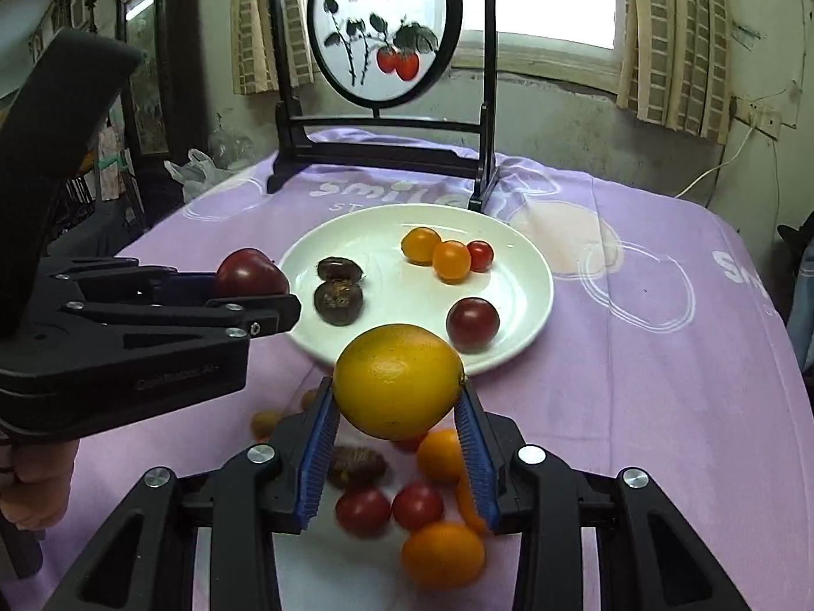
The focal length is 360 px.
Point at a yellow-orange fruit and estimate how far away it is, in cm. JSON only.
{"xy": [398, 380], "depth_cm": 10.1}
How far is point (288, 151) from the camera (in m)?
0.57
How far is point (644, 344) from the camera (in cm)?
26.7
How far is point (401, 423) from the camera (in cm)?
10.2
